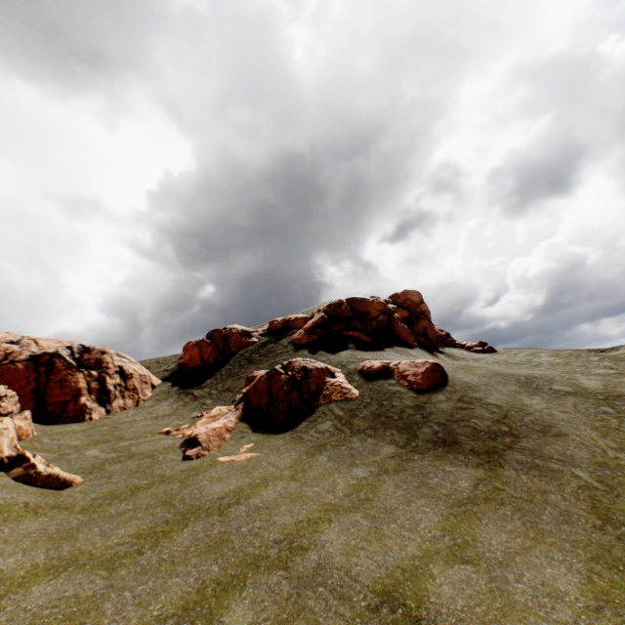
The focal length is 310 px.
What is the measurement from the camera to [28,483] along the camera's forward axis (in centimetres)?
1113

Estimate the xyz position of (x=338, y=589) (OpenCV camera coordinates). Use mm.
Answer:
(567, 6070, 6852)

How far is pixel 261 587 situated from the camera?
7.11 meters

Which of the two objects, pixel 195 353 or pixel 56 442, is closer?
pixel 56 442

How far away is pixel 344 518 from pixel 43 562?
25.5 feet

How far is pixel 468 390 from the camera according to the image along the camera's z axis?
16.3m

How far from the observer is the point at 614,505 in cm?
905

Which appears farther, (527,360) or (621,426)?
(527,360)

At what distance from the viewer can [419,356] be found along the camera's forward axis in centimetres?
2559

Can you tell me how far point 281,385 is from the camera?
18.9 meters

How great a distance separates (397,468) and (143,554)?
28.4ft

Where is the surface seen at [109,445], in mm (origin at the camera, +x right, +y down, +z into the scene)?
(-10177, 6695, 15695)

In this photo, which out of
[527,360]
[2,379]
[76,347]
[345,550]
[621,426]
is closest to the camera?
[345,550]

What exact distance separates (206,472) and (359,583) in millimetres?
7979

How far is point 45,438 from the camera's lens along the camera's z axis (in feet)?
52.7

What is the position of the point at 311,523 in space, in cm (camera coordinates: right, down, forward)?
(-4, 623, 920)

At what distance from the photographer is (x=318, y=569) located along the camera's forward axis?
745 centimetres

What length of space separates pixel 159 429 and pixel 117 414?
17.8 ft

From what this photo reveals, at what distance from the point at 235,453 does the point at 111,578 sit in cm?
729

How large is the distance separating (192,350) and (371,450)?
23.0 metres

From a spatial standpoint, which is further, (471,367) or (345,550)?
(471,367)

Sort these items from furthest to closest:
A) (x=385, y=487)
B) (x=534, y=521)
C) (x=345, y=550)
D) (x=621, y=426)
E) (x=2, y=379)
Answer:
(x=2, y=379), (x=621, y=426), (x=385, y=487), (x=534, y=521), (x=345, y=550)

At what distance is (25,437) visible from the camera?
595 inches
